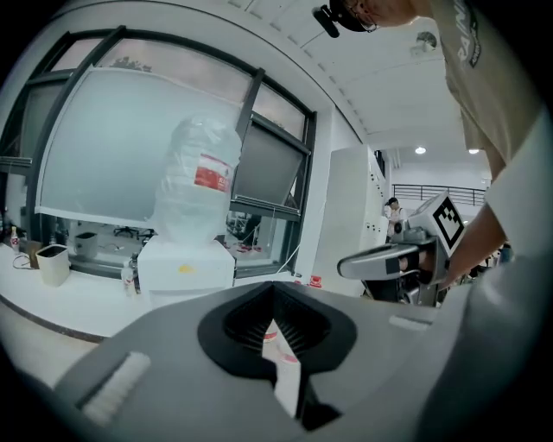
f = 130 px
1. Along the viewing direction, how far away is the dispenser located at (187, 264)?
0.328 m
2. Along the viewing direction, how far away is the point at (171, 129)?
0.705 m
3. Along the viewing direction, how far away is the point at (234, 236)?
1.246 m
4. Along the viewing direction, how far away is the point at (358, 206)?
1.028 m
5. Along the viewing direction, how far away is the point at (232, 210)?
1.035 m
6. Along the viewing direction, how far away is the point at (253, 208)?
1.147 m
